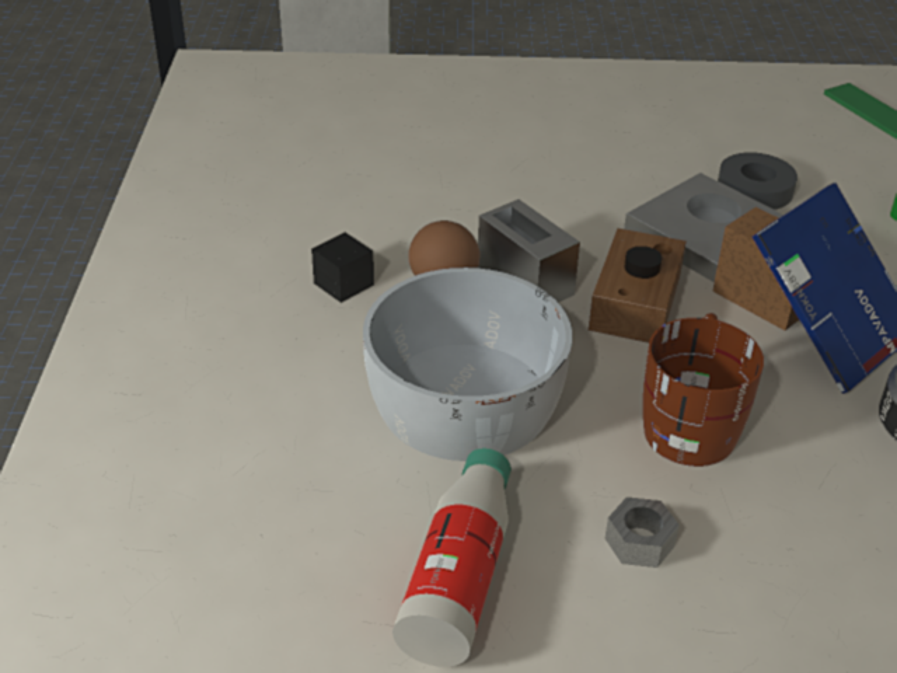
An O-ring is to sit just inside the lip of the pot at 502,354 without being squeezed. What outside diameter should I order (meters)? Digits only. 0.135
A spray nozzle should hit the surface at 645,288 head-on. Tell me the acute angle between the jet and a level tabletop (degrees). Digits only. 90
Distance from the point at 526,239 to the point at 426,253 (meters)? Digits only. 0.086
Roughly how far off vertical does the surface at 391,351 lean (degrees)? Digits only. 14
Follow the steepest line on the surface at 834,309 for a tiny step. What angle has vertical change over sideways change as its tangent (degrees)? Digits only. 42
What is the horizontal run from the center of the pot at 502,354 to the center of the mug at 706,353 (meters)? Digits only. 0.160
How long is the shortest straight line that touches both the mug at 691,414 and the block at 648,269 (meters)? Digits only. 0.037
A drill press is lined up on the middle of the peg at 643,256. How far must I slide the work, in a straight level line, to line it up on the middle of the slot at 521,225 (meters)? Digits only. 0.098
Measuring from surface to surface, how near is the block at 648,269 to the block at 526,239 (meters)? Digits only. 0.020
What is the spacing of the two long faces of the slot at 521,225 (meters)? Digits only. 0.021
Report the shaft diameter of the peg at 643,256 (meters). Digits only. 0.028
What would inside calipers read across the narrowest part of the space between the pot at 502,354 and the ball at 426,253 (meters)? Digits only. 0.040
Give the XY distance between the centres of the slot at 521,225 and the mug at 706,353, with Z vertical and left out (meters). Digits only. 0.212
